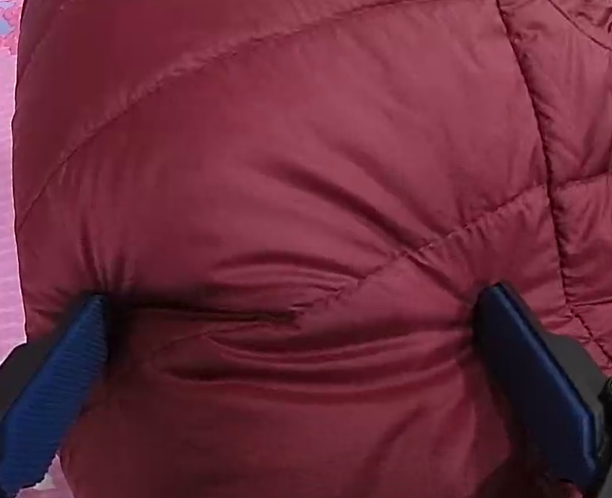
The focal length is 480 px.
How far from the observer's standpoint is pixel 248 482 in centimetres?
9.2

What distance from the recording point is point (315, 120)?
10.0cm

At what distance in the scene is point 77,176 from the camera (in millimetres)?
106

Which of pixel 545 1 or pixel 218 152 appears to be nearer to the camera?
pixel 218 152

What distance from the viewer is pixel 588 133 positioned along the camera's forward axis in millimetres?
116

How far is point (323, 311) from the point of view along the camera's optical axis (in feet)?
0.32

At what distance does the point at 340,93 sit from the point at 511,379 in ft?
0.24

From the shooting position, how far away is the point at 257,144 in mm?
97

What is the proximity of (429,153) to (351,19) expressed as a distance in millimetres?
36

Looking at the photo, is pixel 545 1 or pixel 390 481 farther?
pixel 545 1

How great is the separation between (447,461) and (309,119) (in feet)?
0.27

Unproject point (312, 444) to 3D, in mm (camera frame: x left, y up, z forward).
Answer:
(-2, -41, 95)

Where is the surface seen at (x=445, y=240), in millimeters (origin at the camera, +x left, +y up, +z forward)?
(-32, 1, 108)

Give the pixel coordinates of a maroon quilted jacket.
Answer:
(294, 85)

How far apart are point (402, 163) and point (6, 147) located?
0.636 feet

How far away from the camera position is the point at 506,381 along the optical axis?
9.8 centimetres

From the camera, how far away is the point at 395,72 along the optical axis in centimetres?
10.4
